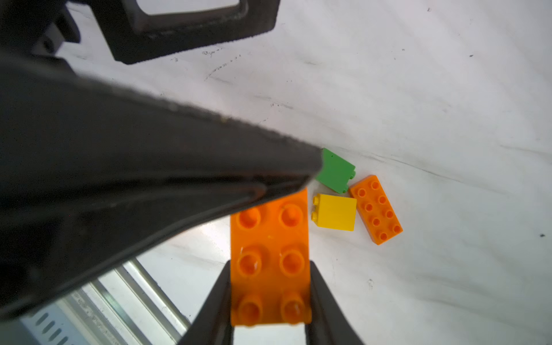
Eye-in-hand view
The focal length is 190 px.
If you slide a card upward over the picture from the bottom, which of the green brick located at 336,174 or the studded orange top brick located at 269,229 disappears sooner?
the studded orange top brick

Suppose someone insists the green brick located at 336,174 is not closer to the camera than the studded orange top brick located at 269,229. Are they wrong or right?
right

